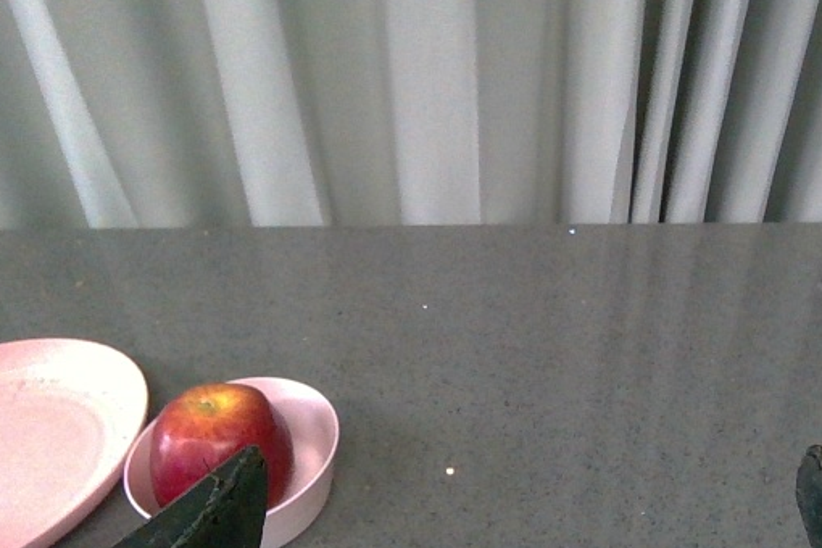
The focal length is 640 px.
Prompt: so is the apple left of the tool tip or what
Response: Yes

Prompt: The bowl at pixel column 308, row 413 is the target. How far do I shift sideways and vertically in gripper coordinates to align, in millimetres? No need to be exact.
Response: Shift 121 millimeters to the left and 193 millimeters down.

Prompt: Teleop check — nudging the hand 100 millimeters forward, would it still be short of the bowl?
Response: Yes

